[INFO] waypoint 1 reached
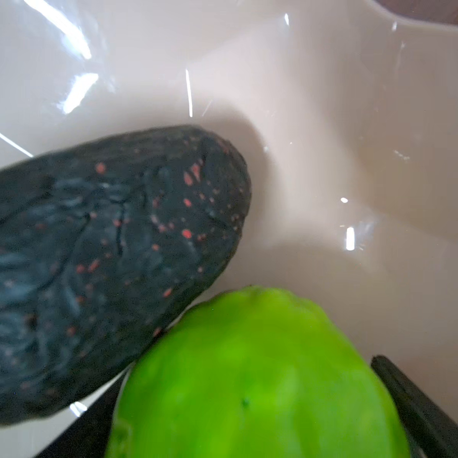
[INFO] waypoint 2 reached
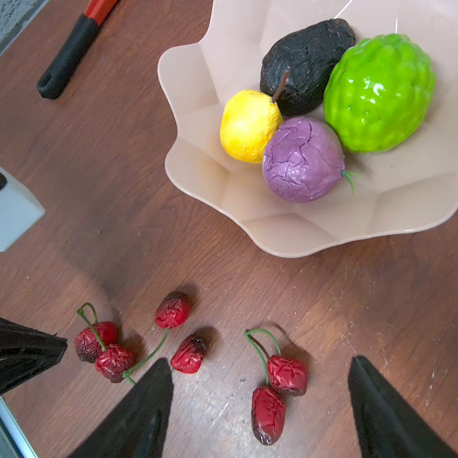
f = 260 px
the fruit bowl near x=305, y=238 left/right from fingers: 0.032 meters to the right
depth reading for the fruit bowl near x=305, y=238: 0.174 meters
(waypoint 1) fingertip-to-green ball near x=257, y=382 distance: 0.035 meters
